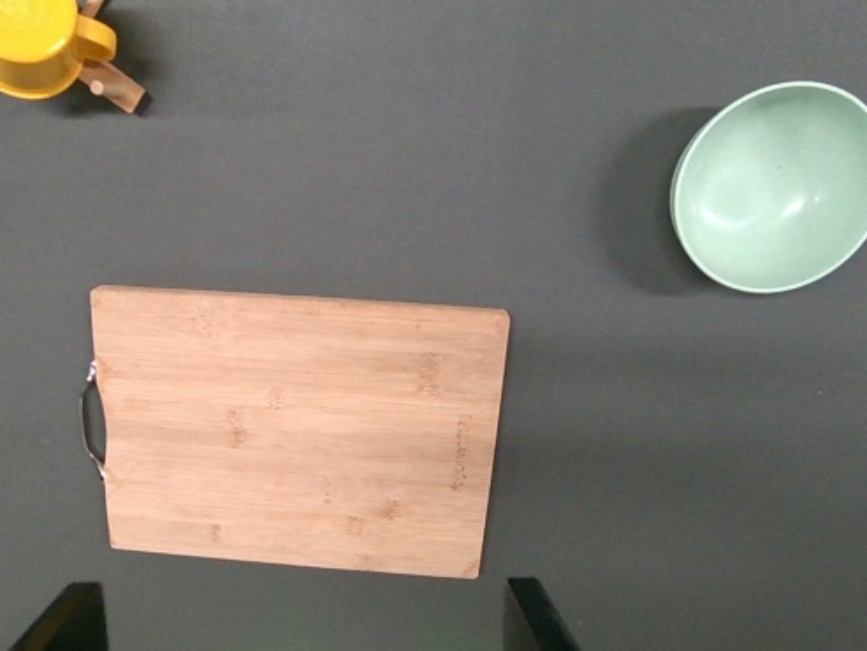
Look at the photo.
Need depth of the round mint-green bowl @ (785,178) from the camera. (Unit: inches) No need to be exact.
approximately 19 in
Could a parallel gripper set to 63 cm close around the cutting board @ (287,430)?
yes
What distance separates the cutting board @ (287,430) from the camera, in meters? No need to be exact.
approximately 0.56 m
